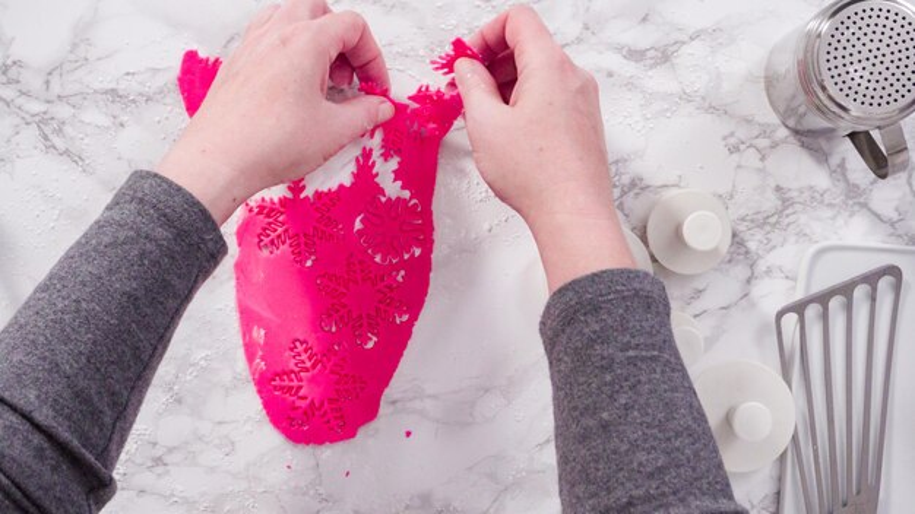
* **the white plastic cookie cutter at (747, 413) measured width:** 6.7 centimeters
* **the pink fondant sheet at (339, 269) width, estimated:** 12.3 centimeters
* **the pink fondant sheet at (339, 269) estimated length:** 27.1 centimeters
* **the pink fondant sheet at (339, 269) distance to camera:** 78.2 centimeters
